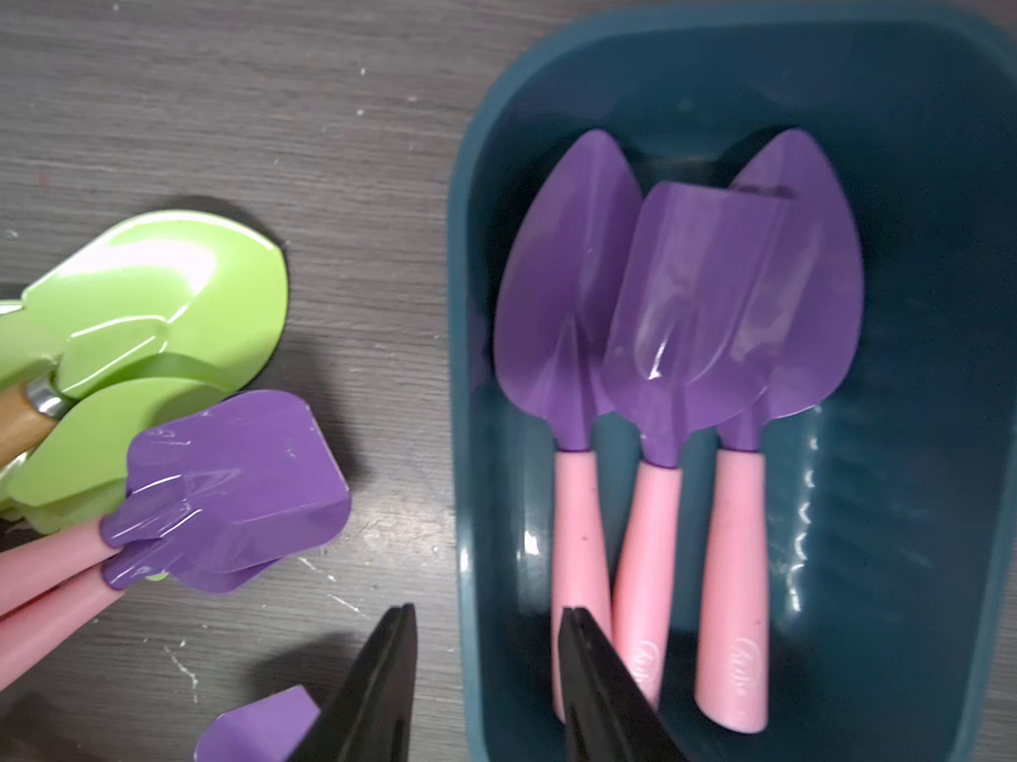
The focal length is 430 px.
- estimated width of the purple blade at (562, 279) (m): 0.041
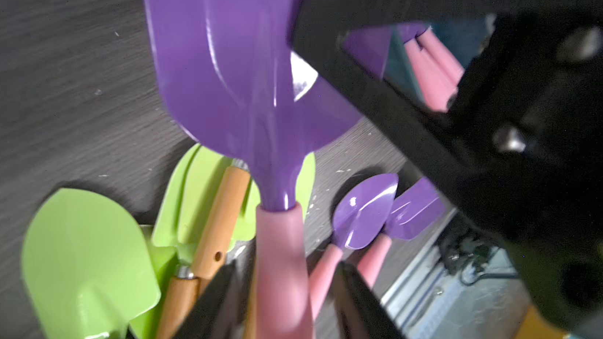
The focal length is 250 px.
- estimated width of the brown handle at (208, 259) (m): 0.021
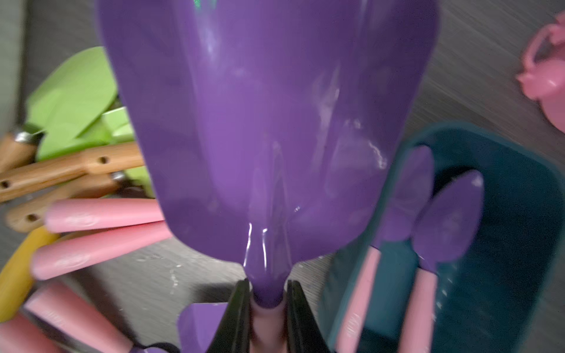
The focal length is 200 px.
- estimated width of the brown wooden handle at (110, 158) (m): 0.021
